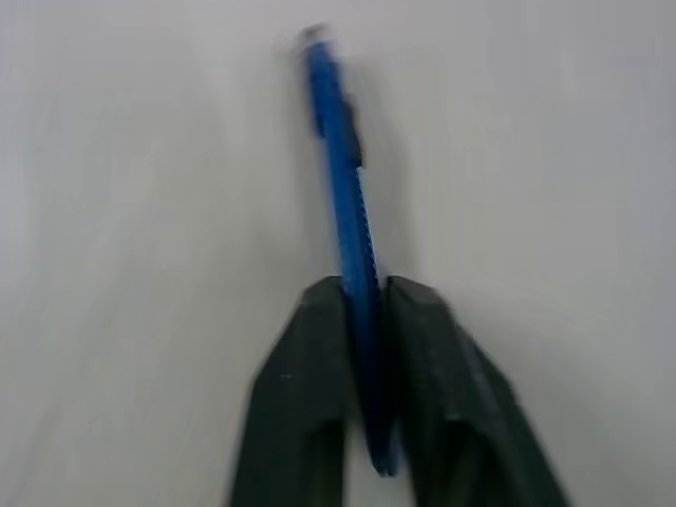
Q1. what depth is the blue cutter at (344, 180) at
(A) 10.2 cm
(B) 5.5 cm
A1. A

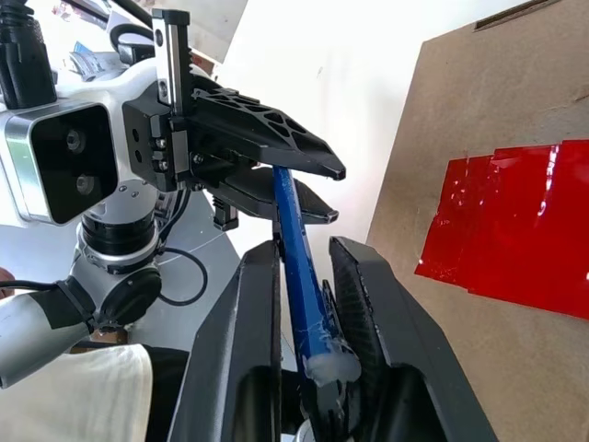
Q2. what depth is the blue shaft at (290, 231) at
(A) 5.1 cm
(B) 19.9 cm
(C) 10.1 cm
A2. C

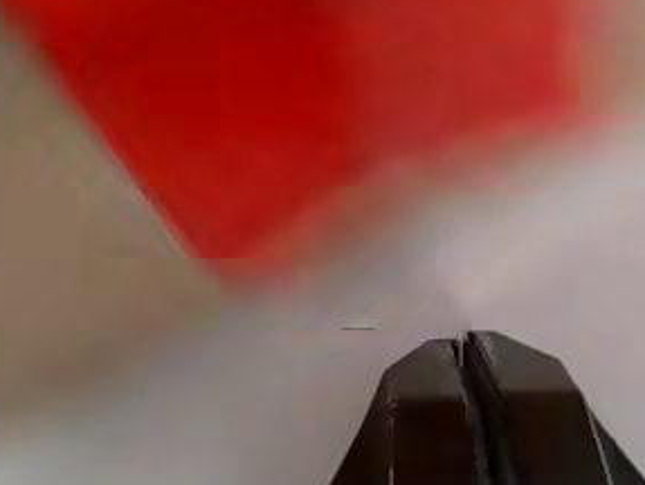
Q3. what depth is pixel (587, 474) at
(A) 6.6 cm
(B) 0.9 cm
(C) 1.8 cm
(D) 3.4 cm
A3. A

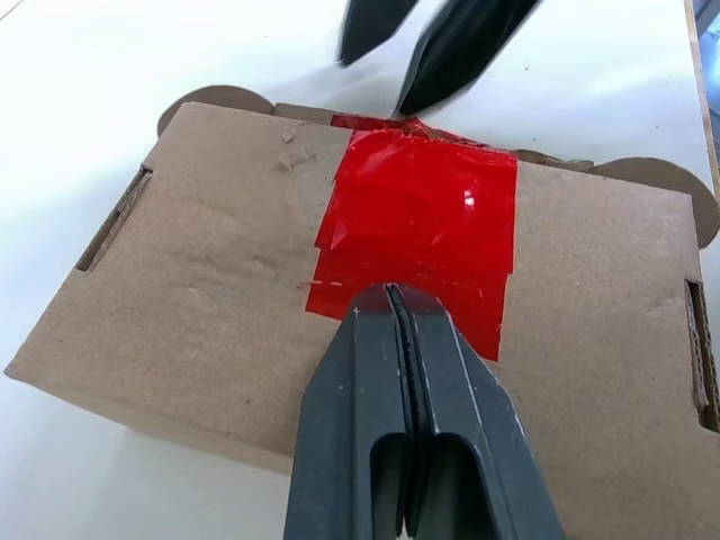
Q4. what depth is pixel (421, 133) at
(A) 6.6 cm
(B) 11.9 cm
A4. B

